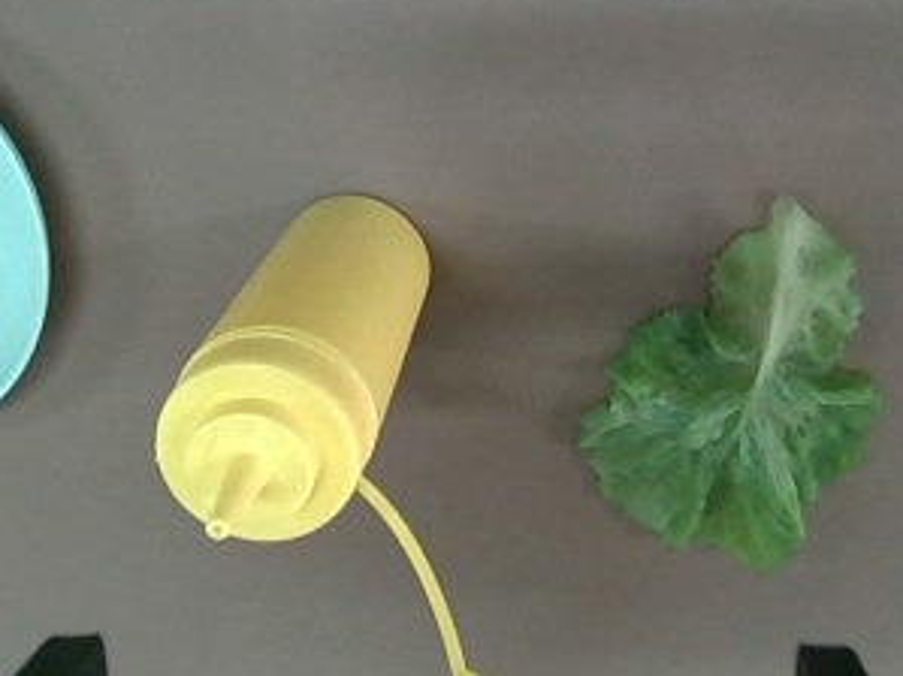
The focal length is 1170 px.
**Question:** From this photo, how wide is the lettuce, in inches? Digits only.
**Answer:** 4.4

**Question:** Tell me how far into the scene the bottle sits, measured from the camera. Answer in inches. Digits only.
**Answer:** 13.3

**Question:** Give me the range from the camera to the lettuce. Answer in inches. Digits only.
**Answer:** 19.5

